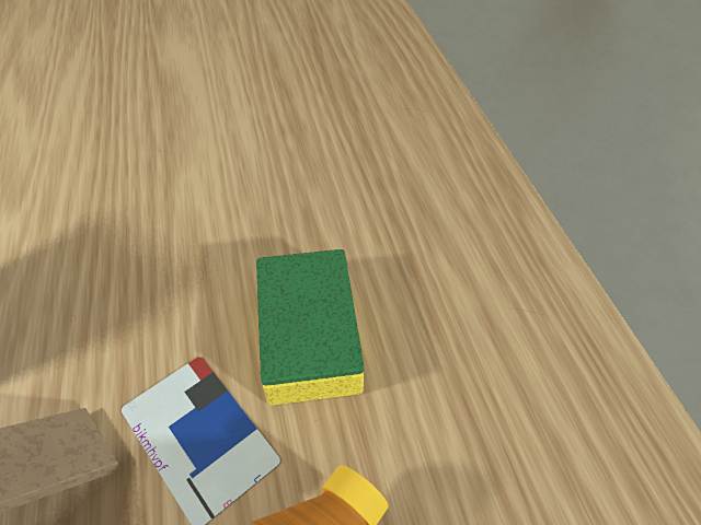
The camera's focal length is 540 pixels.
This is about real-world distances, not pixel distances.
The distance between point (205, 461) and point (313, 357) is 8 cm.
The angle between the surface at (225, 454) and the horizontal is 0 degrees.
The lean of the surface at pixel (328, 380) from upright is 1 degree.
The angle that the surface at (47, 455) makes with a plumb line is 52 degrees.
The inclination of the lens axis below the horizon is 52 degrees.
